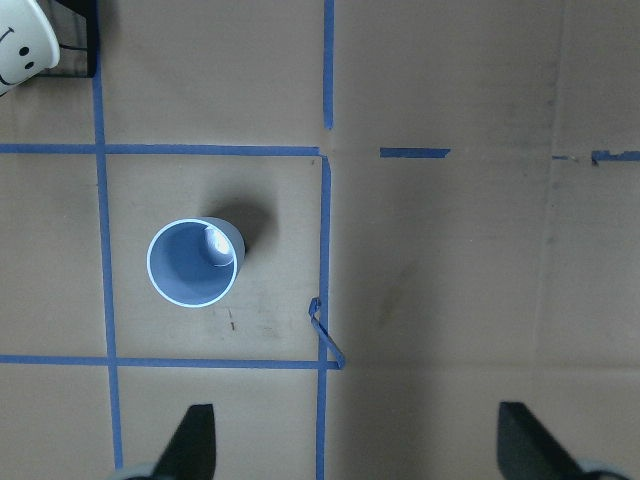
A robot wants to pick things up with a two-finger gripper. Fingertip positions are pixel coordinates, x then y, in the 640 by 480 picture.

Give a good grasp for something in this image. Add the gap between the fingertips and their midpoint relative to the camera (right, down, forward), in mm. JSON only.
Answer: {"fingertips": [[167, 220], [227, 297]], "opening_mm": 90, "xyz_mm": [-118, 19, 432]}

